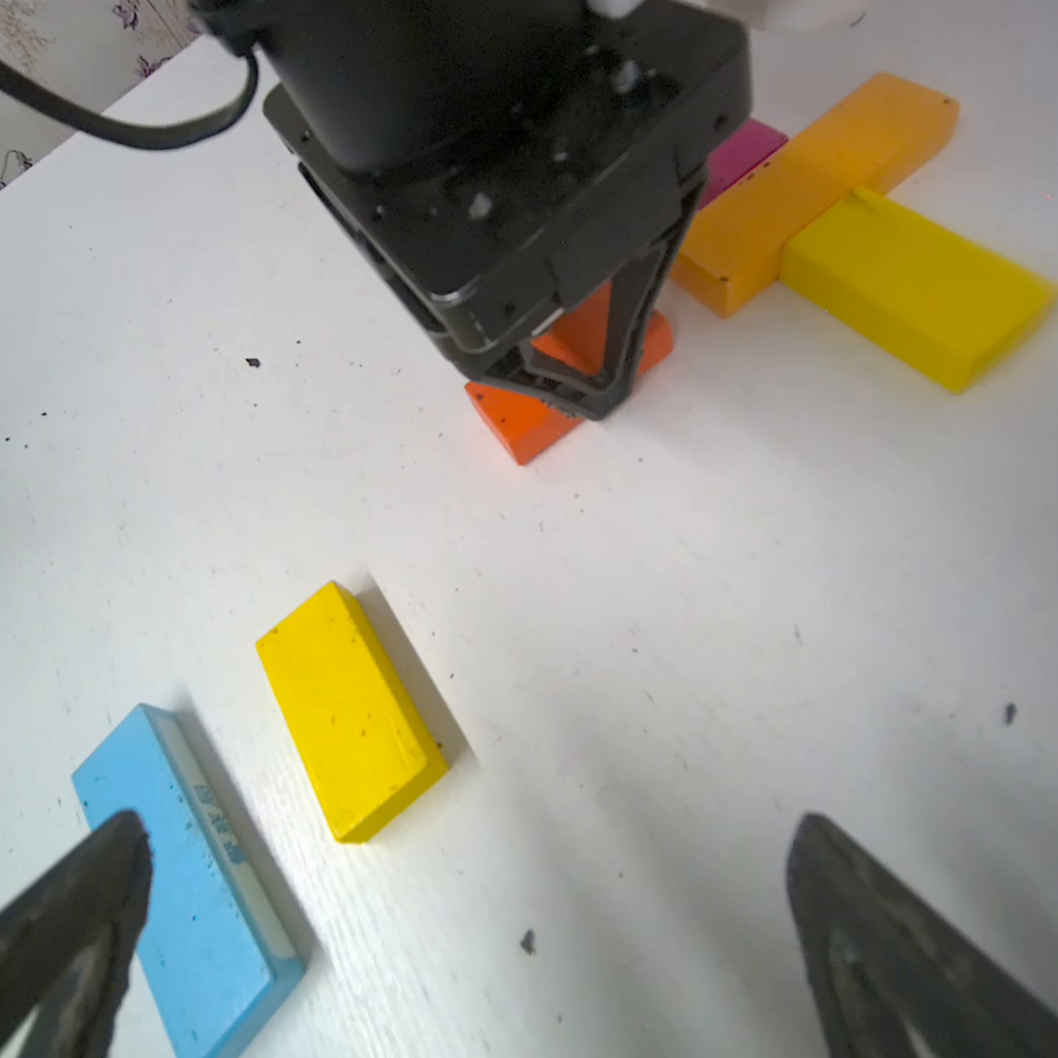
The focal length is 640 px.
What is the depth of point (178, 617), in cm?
22.3
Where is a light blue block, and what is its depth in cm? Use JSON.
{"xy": [179, 865], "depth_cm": 16.8}
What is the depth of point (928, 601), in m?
0.150
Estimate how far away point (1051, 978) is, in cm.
11.7
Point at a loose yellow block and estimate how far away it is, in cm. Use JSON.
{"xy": [346, 708], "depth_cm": 17.1}
